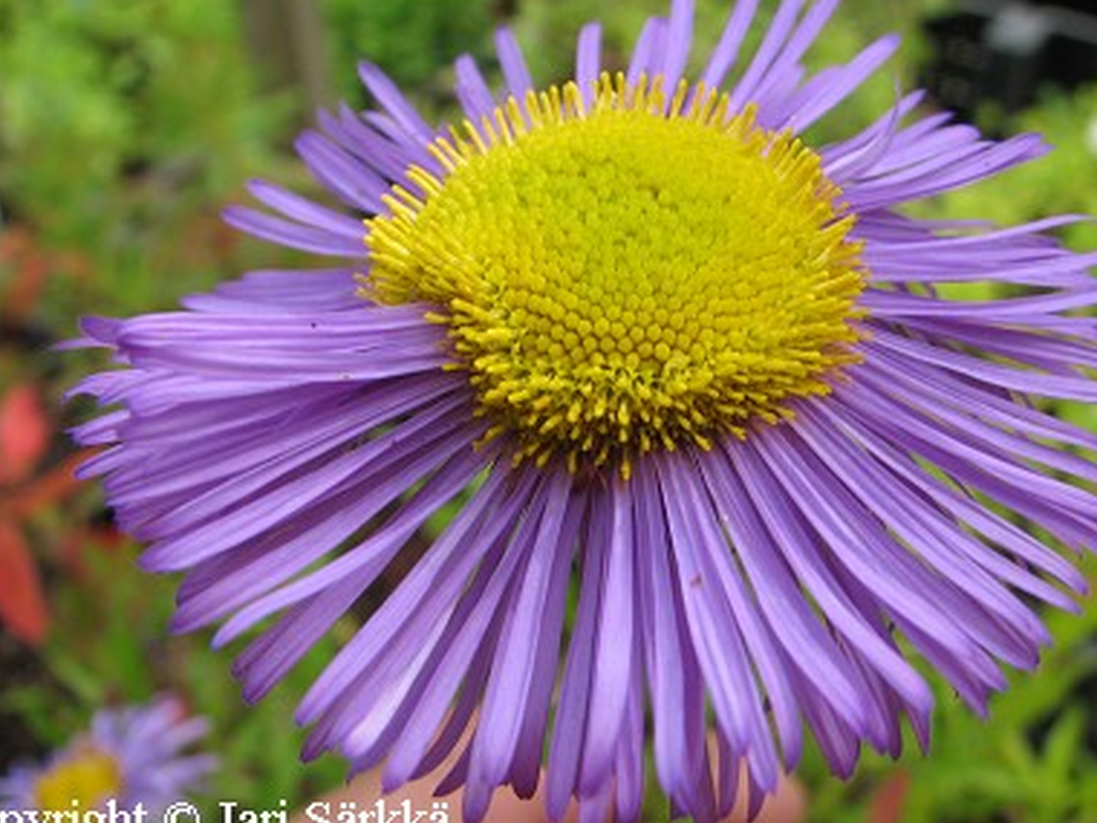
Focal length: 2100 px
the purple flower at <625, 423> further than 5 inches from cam No
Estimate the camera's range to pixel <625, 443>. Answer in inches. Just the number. 3.3
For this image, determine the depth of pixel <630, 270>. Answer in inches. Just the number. 3.3
